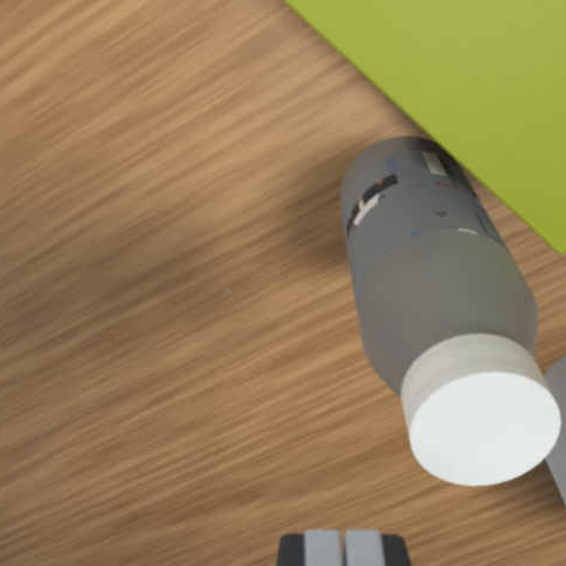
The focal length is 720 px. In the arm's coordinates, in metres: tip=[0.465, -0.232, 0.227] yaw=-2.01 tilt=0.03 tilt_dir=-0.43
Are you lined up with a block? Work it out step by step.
Block: pixel (528, 96)
Going straight down, the gripper lands at: (314, 209)
Gap right in the image ≈ 0.048 m
Gap up in the image ≈ 0.056 m
Image right, in the arm's axes = (cos(yaw), sin(yaw)) = (cos(-2.01), sin(-2.01)) = (-0.425, -0.905)
Image up, in the arm's axes = (-sin(yaw), cos(yaw)) = (0.905, -0.425)
Move = gap right × image right + gap up × image up = 0.048 × (-0.425, -0.905) + 0.056 × (0.905, -0.425) = (0.030, -0.067) m
Target = tip + move = (0.465, -0.232) + (0.030, -0.067) = (0.495, -0.299) m
Distance to move = √(0.030² + (-0.067)²) = 0.073 m
Lined up (within 0.02 m)? 0.073 ≥ 0.02, so no
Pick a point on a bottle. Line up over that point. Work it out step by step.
Bottle: pixel (446, 314)
Going straight down, the gripper lands at: (314, 209)
Gap right in the image ≈ 0.025 m
Gap up in the image ≈ 0.020 m, after correcting for the viewing angle (in raw pixels, the point is below the landing spot)
Image right, in the arm's axes = (cos(yaw), sin(yaw)) = (cos(-2.01), sin(-2.01)) = (-0.425, -0.905)
Image up, in the arm's axes = (-sin(yaw), cos(yaw)) = (0.905, -0.425)
Move = gap right × image right + gap up × image up = 0.025 × (-0.425, -0.905) + 0.020 × (0.905, -0.425) = (0.007, -0.031) m
Target = tip + move = (0.465, -0.232) + (0.007, -0.031) = (0.472, -0.263) m
Distance to move = √(0.007² + (-0.031)²) = 0.032 m
Lined up before the move (within 0.02 m)? 0.032 ≥ 0.02, so no
